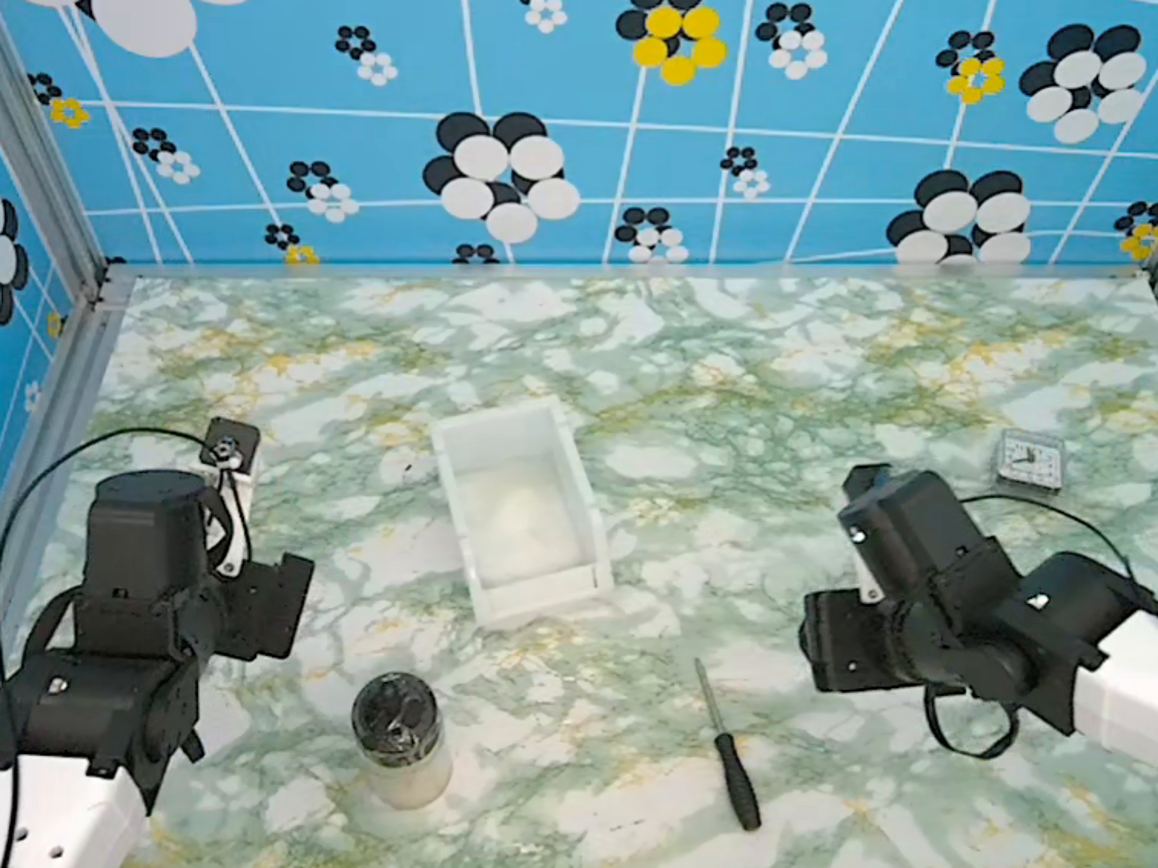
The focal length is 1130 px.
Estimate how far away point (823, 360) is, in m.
1.15
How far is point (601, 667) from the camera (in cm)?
94.0
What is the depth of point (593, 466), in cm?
107.0
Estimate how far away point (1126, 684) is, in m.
0.53
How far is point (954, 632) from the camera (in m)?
0.62
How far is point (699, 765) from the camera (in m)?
0.89
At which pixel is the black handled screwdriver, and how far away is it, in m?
(722, 738), 0.894 m
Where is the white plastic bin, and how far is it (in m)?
(529, 523), 1.028 m
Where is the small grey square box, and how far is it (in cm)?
(1035, 461), 104.2 cm
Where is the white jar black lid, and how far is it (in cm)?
(397, 721), 79.8 cm
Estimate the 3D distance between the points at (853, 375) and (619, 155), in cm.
32.6
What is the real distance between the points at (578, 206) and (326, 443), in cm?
36.6
